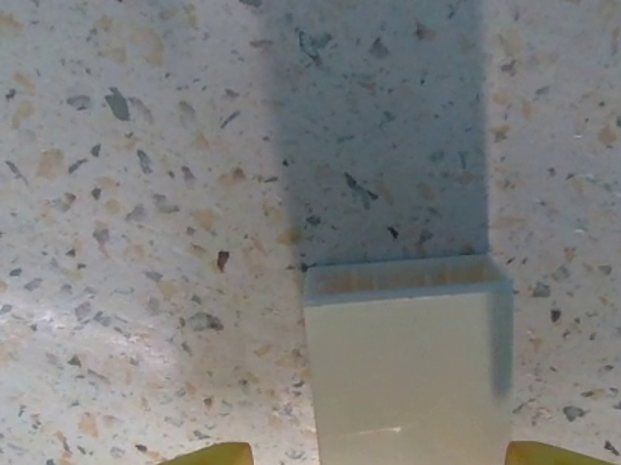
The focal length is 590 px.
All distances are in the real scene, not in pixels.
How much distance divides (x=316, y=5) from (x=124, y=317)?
2.41 inches

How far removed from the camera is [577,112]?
0.09 m

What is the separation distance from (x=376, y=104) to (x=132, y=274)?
0.164 feet

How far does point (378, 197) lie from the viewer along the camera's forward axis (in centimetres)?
9.9

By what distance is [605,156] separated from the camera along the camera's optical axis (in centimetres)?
9.5

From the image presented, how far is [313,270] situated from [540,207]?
0.132 feet

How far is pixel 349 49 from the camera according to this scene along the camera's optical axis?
9.3cm

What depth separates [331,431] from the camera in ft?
0.30

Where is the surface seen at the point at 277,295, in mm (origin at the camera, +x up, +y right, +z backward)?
(-11, -6, -104)

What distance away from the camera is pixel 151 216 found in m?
0.10

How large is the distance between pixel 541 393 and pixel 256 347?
5.4 centimetres

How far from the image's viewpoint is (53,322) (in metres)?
0.11

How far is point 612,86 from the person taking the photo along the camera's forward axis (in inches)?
3.64

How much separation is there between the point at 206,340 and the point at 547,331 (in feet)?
0.20

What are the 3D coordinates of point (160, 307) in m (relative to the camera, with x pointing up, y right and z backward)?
(-0.013, -0.026, -0.105)

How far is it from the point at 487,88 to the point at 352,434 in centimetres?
5.9

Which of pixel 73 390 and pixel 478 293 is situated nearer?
pixel 478 293

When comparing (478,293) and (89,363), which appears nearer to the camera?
(478,293)

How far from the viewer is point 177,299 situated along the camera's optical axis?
0.343 ft

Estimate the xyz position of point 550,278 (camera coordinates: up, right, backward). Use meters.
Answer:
(-0.008, 0.043, -0.101)
